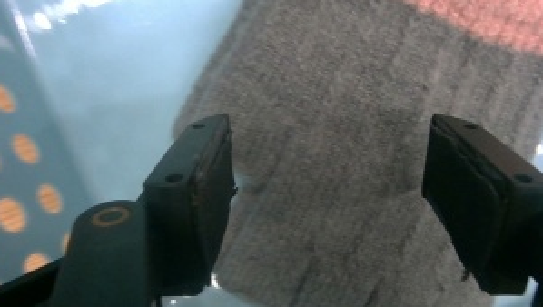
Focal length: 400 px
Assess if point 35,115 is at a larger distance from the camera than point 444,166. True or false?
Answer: True.
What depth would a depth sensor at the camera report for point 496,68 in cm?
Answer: 13.3 centimeters.
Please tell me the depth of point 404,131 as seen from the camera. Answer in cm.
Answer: 13.3 centimeters.
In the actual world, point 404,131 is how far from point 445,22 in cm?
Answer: 4.1 centimeters.
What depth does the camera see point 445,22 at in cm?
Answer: 13.3 centimeters.
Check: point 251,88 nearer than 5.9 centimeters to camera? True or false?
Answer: False.
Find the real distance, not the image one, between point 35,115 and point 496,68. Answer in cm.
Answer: 16.2 centimeters.
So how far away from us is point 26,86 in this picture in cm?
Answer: 14.1 centimeters.
